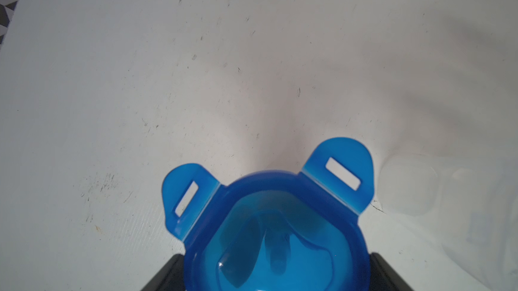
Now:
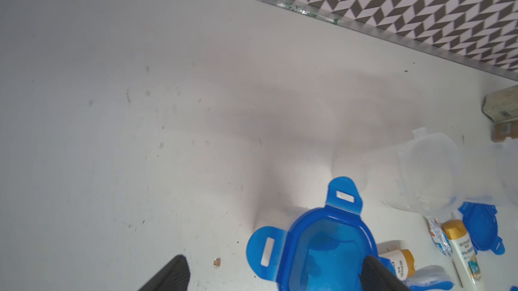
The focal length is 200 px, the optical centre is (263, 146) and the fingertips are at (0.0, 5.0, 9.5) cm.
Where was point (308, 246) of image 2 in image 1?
[248, 223]
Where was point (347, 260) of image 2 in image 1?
[308, 278]
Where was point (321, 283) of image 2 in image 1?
[258, 287]
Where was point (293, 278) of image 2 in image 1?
[212, 254]
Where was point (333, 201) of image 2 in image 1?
[316, 171]
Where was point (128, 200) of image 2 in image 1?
[151, 101]
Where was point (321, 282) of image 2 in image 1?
[257, 286]
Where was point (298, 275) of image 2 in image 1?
[220, 253]
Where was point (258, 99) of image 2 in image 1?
[318, 38]
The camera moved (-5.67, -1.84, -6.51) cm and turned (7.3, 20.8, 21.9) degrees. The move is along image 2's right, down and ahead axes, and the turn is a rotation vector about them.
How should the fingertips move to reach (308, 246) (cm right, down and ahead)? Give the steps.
In image 1: (248, 223)
Lens distortion: small
Corrected for the turn = (248, 223) rotated by (-7.3, -20.8, -21.9) degrees = (209, 275)
Disparity in x = 209 − 308 = -99 px
Pixels from centre = 209 − 263 = -54 px
Depth = (focal length × move right − pixels from centre × move ahead) ÷ disparity = (200 × (-5.67) − (-54) × (-6.51)) ÷ (-99) = (-1134 − 351.54) ÷ (-99) = -1485.54 ÷ (-99) = 15.0 cm
Right of the camera ≈ 3.3 cm
Down from the camera ≈ 7.0 cm
From the fingertips = (right, down, depth) − fingertips = (3.3, 7.0, 15.0) − (0.0, 5.0, 9.5) = (3.3, 2.0, 5.5) cm
Between the fingers? no
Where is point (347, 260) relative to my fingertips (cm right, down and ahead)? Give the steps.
In image 1: (308, 278)
Lens distortion: small
Corrected for the turn = (308, 278) rotated by (-7.3, -20.8, -21.9) degrees = (289, 294)
Disparity in x = 289 − 347 = -58 px
Pixels from centre = 289 − 263 = 26 px
Depth = (focal length × move right − pixels from centre × move ahead) ÷ disparity = (200 × (-5.67) − 26 × (-6.51)) ÷ (-58) = (-1134 − (-169.26)) ÷ (-58) = -964.74 ÷ (-58) = 16.6 cm
Right of the camera ≈ 6.9 cm
Down from the camera ≈ 8.8 cm
From the fingertips = (right, down, depth) − fingertips = (6.9, 8.8, 16.6) − (0.0, 5.0, 9.5) = (6.9, 3.8, 7.1) cm
Between the fingers? no
